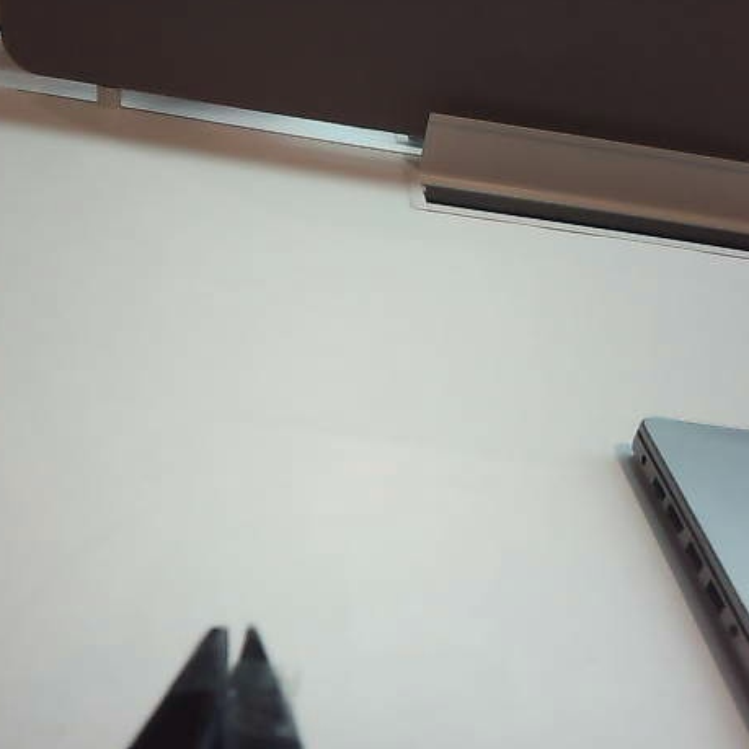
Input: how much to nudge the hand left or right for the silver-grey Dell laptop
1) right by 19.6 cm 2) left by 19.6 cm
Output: 1) right by 19.6 cm
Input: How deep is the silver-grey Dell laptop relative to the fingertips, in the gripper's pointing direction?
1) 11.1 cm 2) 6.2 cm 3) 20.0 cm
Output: 3) 20.0 cm
